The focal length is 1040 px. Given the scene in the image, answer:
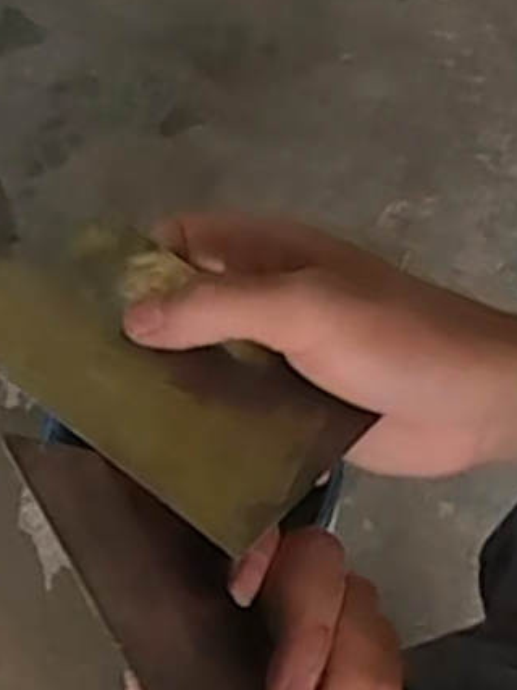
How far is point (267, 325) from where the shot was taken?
0.993 feet

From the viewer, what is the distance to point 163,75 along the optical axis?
5.079 feet

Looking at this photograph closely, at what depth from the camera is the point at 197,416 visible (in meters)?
0.305

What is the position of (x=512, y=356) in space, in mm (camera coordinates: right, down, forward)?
(72, 3, 306)

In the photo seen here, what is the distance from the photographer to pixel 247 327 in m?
0.304

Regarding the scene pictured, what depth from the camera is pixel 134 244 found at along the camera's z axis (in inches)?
13.47

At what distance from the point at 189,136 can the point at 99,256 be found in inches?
46.65

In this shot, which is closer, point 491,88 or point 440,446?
point 440,446

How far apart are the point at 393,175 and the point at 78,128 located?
1.524 feet

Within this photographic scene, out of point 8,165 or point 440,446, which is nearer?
point 440,446

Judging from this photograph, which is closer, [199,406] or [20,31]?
[199,406]

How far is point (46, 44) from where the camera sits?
61.57 inches

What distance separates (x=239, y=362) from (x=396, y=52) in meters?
1.349

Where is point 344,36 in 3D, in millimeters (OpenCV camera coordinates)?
(127, -462, 1591)

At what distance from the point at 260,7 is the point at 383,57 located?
0.647 feet

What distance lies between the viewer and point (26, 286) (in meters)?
0.326

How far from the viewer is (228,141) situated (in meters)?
1.506

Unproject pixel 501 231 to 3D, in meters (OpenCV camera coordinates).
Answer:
(0.330, -0.154, 1.469)

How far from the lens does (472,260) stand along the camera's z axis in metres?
1.468

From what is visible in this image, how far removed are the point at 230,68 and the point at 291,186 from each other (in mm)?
211

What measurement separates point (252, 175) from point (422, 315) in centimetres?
123.1
